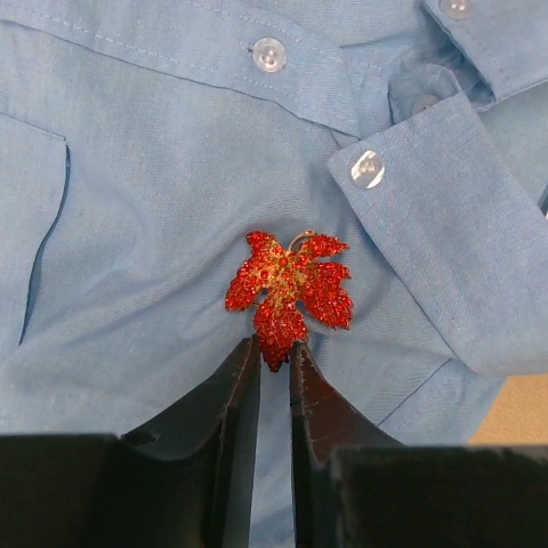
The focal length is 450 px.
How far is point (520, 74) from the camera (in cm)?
13.5
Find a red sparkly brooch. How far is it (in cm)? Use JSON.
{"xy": [290, 274], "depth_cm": 14.6}
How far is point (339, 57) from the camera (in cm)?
15.3
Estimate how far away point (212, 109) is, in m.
0.153
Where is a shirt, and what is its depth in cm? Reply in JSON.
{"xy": [113, 139], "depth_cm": 15.4}
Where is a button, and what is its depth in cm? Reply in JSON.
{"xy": [267, 51], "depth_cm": 15.0}
